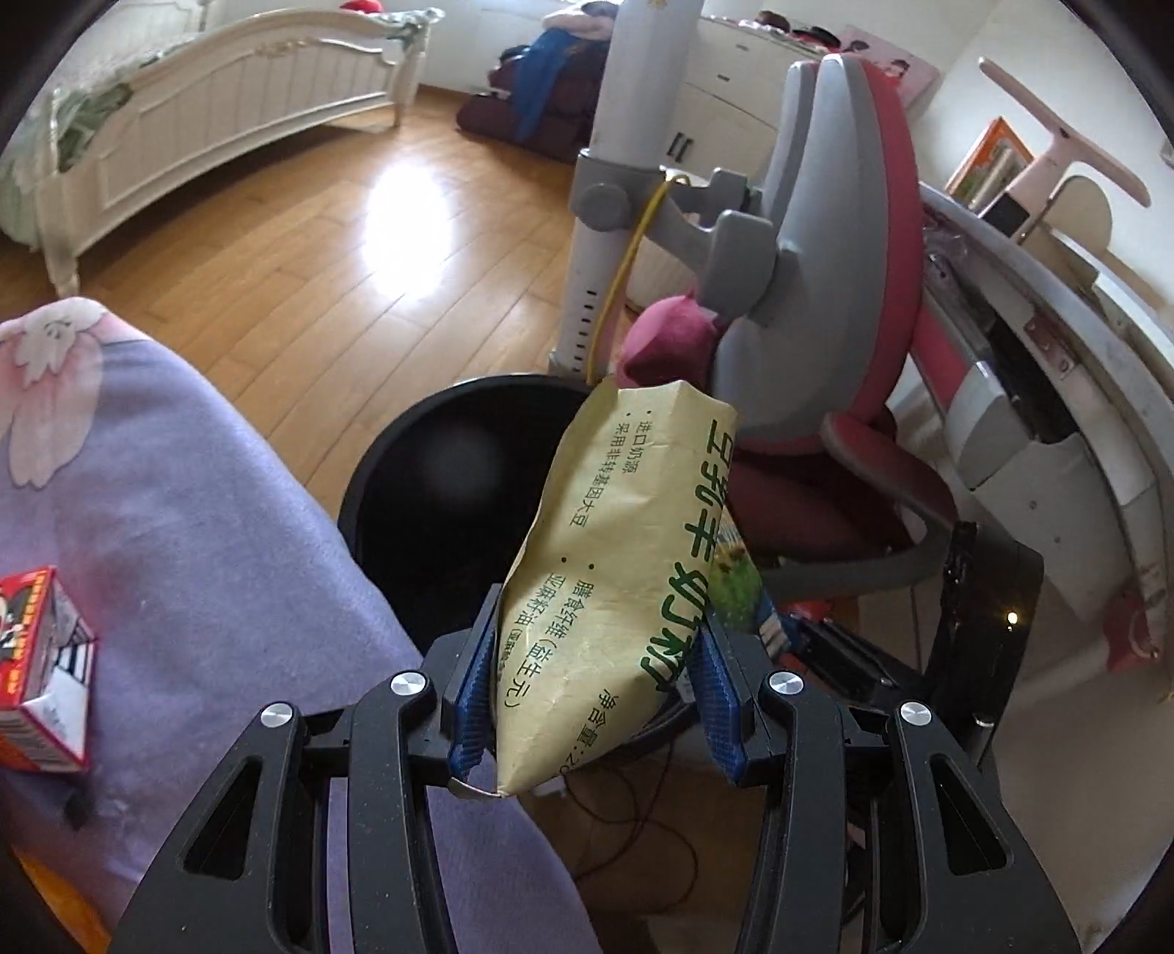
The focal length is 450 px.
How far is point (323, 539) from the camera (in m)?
0.120
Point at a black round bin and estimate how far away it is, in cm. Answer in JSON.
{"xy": [442, 498], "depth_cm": 35.0}
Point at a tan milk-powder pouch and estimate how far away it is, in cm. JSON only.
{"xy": [605, 591], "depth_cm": 10.9}
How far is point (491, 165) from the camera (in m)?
1.597
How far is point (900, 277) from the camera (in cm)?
22.3
